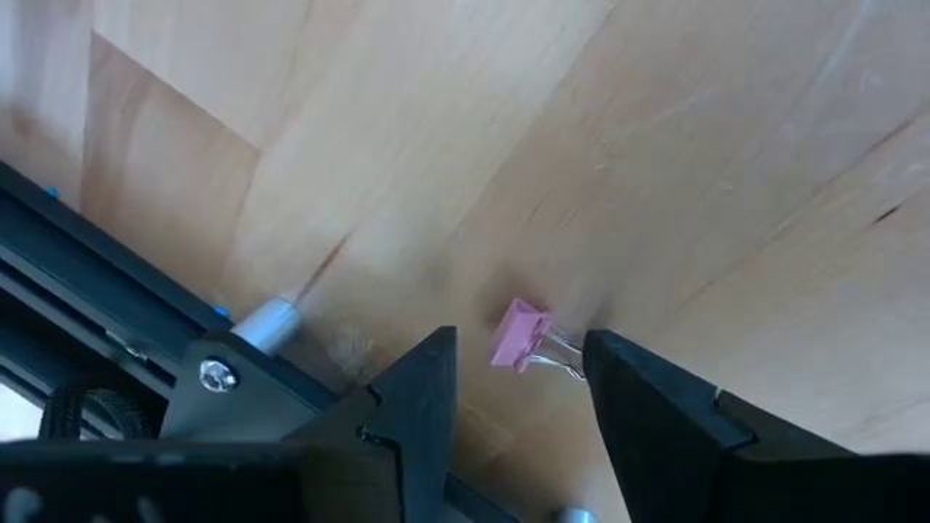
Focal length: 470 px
Q1. left or right: which way must the black frame rail located at column 115, row 269 be moved to line up with the gripper?
A1. right

Q2. Based on this camera view, which vertical direction (down or up) increases the gripper's clearance from the black frame rail located at column 115, row 269?
A2. down

Q3. Direction check: does moving the black frame rail located at column 115, row 269 to the small pink binder clip located at column 518, row 337 mean going left or right in the image?
A3. right

